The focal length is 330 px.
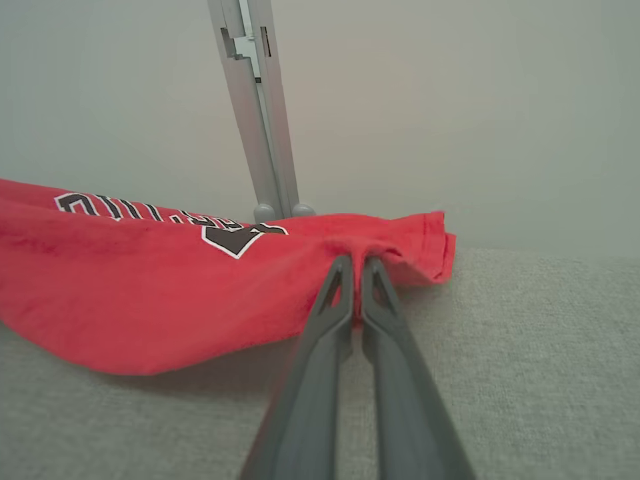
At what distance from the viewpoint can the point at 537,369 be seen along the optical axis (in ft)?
0.534

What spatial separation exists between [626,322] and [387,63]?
38.3 cm

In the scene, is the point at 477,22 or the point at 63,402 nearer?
the point at 63,402

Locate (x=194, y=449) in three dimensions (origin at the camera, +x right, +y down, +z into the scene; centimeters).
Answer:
(-5.4, 9.1, 14.5)

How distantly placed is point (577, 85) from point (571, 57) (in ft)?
0.121

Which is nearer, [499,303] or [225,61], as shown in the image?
[499,303]

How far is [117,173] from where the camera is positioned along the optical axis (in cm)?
61.2

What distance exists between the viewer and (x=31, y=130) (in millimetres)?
590

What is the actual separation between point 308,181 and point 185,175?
0.217 m

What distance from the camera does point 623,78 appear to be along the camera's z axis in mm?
372

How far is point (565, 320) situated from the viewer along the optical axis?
0.615ft

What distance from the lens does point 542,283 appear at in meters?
0.218

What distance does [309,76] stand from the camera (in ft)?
1.479

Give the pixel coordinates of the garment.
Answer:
(119,286)

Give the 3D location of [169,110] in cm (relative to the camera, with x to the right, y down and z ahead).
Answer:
(-23.2, -20.0, 52.0)

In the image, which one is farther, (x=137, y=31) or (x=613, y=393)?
(x=137, y=31)

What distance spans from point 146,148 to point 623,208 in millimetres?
778

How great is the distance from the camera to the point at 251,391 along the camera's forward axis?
6.49 inches
